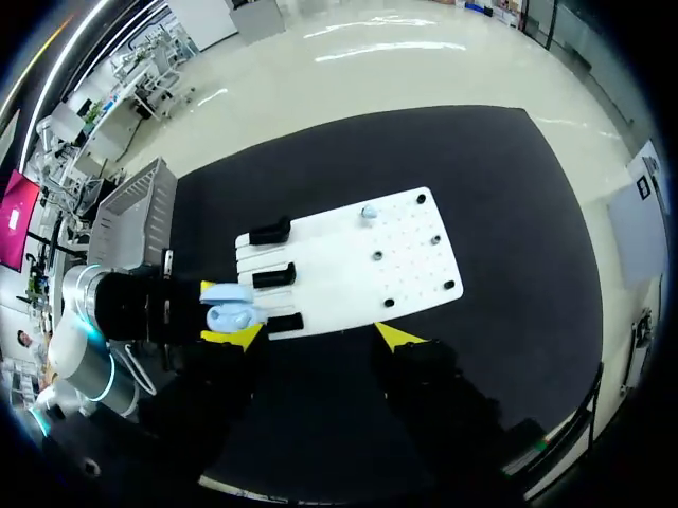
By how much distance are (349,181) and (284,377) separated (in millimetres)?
295

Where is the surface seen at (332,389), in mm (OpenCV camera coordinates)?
(7, 183, 246)

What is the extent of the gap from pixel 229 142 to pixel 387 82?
54.21 inches

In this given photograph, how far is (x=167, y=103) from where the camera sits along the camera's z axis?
81.48 inches

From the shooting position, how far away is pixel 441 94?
1273 millimetres

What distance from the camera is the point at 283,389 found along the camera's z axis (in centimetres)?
25.6

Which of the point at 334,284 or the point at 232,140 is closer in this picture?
the point at 334,284

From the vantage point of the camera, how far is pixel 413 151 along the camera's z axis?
0.32 meters

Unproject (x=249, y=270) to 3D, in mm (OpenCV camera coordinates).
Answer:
(-111, 33, 308)

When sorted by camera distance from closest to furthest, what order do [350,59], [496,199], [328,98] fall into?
[496,199], [328,98], [350,59]

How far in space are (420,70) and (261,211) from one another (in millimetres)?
2082

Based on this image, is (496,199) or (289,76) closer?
(496,199)

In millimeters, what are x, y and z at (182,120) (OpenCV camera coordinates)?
(-1693, -1501, 1921)

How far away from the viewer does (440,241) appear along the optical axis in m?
0.27

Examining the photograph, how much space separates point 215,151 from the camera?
1.55m

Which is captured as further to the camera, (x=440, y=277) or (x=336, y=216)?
(x=336, y=216)

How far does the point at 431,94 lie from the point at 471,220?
5.380ft

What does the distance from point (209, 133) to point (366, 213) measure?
2.05 metres

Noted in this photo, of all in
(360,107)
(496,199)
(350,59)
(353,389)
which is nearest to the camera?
(353,389)

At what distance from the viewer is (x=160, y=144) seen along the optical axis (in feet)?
6.19

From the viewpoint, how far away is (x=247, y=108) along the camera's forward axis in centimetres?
165.3

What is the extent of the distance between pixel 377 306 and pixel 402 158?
22.8cm

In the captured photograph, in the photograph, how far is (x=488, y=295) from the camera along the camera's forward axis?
23.9cm
